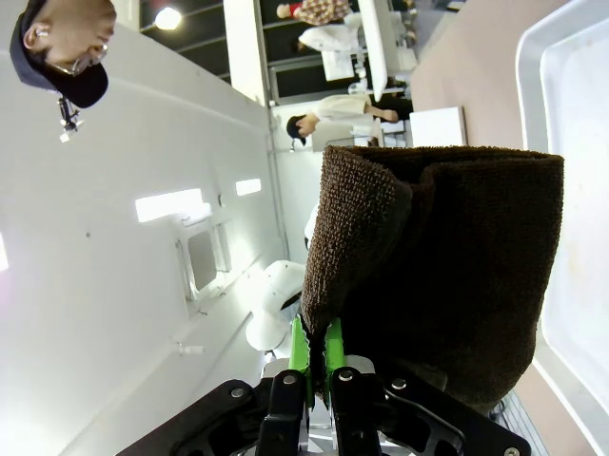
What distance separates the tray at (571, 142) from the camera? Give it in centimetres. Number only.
25.5

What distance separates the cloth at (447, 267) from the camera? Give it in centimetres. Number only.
12.8

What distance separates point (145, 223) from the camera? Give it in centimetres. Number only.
245.9

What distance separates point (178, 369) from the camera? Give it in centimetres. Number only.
256.3

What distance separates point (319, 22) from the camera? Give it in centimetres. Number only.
363.0

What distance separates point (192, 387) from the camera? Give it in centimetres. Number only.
269.6

